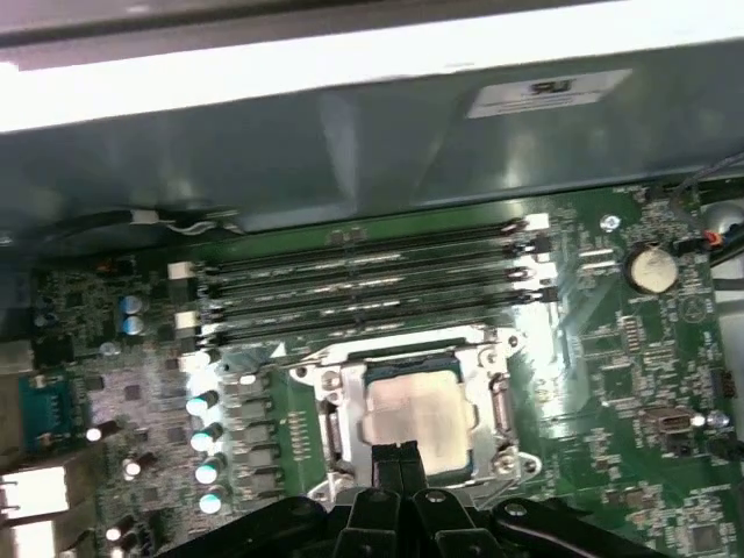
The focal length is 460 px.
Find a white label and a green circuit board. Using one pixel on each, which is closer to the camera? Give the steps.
White label: pixel (587, 87), depth ≈ 9.5 cm
Green circuit board: pixel (613, 351), depth ≈ 20.6 cm
Compare the depths: 9.5 < 20.6
Answer: white label
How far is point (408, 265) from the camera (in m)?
0.20
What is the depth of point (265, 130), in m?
0.10
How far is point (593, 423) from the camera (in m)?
0.20
